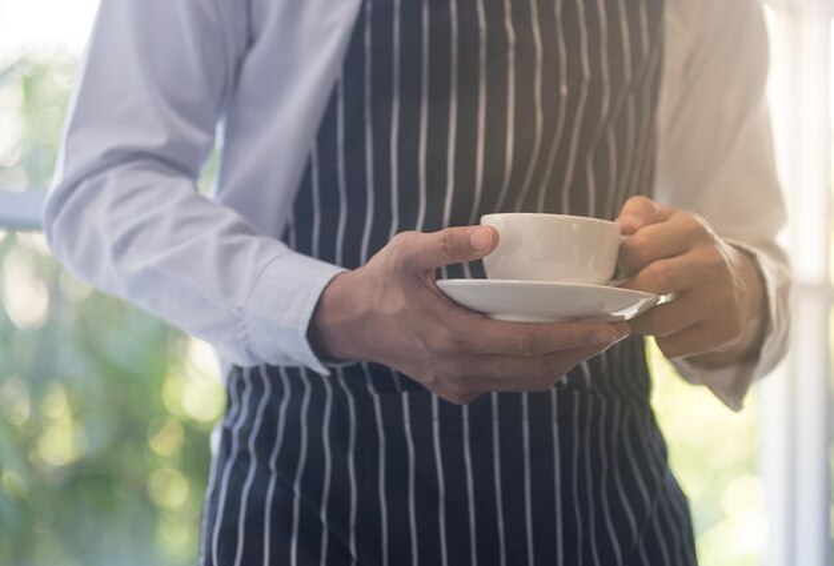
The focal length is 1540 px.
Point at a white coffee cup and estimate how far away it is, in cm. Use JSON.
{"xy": [553, 248], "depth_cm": 107.2}
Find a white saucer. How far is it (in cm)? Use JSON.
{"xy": [546, 301], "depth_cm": 97.0}
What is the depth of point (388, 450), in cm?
120.8
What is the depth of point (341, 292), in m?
1.12
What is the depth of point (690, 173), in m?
1.50
